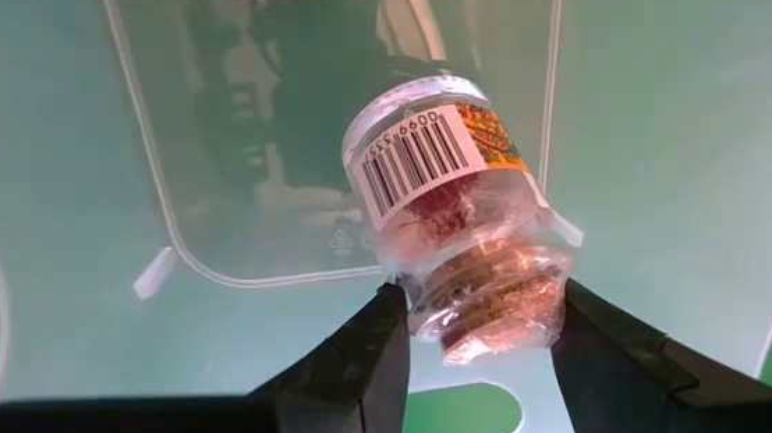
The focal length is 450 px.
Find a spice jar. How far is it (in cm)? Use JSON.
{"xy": [457, 212], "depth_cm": 8.9}
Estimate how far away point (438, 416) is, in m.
0.186
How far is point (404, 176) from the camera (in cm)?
9.3
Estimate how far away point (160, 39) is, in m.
0.114
